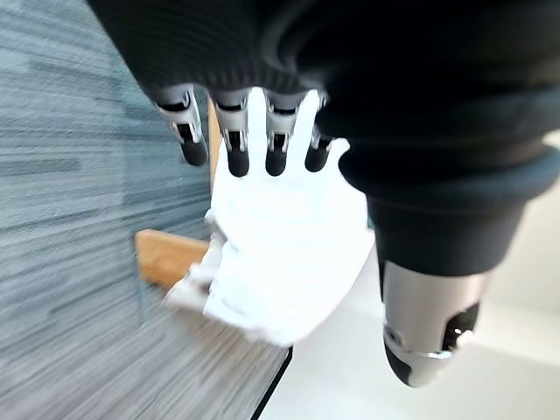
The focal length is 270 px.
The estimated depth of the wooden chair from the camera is 26.8 inches.
